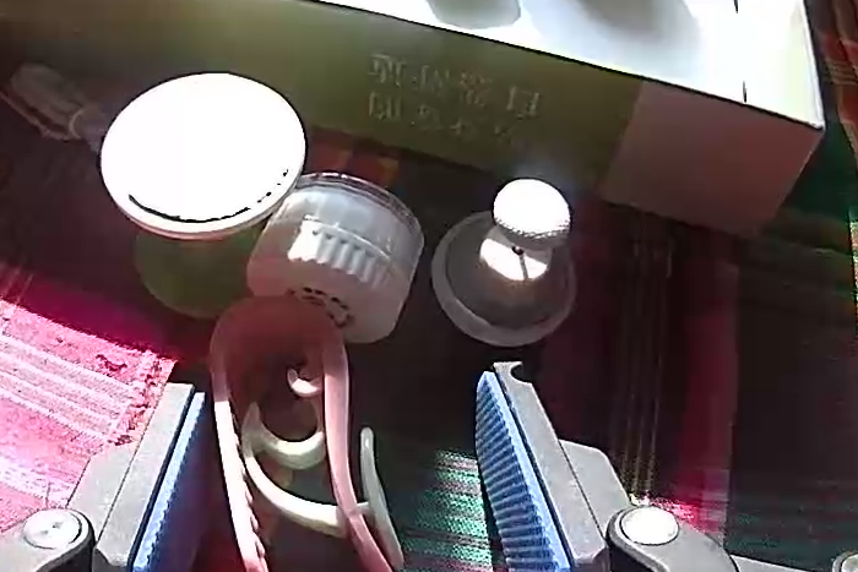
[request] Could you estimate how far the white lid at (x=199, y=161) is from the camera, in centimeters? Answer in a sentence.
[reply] From where the picture was taken, the white lid at (x=199, y=161) is about 12.1 centimeters away.
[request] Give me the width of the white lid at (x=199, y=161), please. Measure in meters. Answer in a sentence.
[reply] To fit around the white lid at (x=199, y=161), the fingers should spread 0.034 meters.
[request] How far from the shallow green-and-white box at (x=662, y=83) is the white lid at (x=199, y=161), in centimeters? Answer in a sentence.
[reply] The distance of the white lid at (x=199, y=161) from the shallow green-and-white box at (x=662, y=83) is about 8.0 centimeters.
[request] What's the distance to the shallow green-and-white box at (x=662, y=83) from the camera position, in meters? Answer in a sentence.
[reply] The estimated depth of the shallow green-and-white box at (x=662, y=83) from the camera is 0.123 meters.
